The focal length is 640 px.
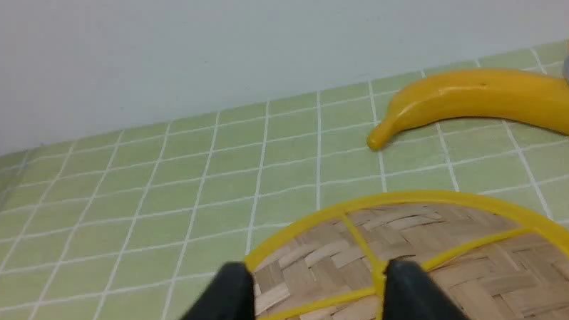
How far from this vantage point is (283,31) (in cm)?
51.9

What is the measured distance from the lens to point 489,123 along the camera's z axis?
1.464 feet

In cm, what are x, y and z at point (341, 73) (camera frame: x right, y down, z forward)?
(4.8, -7.3, 54.0)

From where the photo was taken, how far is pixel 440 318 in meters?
0.093

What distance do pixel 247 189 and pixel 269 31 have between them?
0.140m

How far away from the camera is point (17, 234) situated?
1.614 feet

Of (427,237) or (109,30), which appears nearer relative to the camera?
(427,237)

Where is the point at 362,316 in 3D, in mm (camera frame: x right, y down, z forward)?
(39, 77, 318)

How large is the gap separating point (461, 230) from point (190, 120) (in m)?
0.280

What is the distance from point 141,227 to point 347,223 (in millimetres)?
154

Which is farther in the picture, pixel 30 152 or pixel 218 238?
pixel 30 152

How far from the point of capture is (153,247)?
1.426 feet

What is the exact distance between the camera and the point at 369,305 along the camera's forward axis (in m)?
0.322

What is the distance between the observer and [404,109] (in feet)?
1.498

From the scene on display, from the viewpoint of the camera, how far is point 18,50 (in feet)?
1.734

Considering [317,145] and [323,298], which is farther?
[317,145]

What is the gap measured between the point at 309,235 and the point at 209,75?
210 millimetres

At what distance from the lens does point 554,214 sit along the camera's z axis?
36.3cm

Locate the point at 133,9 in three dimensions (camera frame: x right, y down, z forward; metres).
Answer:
(-0.119, -0.118, 0.510)

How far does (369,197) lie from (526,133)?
0.384ft

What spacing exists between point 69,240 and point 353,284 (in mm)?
229
